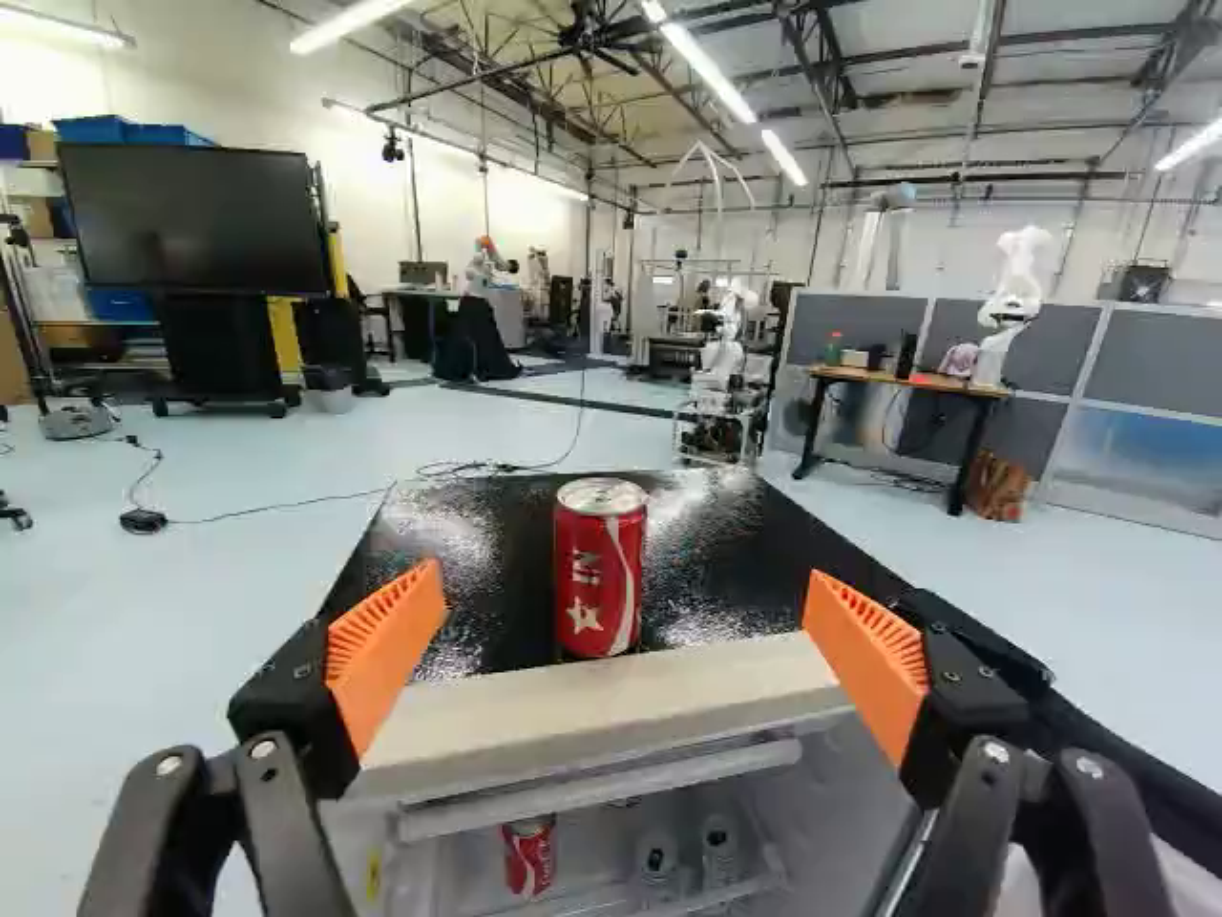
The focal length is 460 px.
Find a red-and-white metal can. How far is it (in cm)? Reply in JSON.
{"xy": [527, 839], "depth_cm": 46.6}
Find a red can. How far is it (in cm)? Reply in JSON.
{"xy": [604, 610], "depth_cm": 31.1}
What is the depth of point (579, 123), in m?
7.430
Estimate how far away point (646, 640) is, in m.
0.336
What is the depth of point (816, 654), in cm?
31.6
